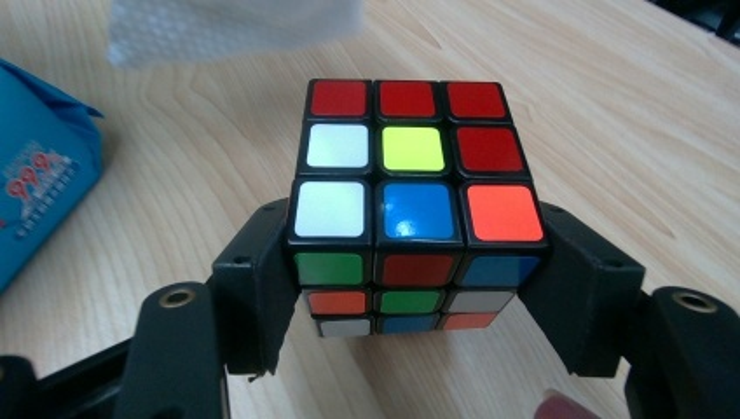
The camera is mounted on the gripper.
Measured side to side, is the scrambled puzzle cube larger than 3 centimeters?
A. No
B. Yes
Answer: B.
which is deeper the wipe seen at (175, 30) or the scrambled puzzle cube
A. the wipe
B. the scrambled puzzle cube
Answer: A.
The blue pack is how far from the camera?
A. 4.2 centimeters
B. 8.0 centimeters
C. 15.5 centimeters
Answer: C.
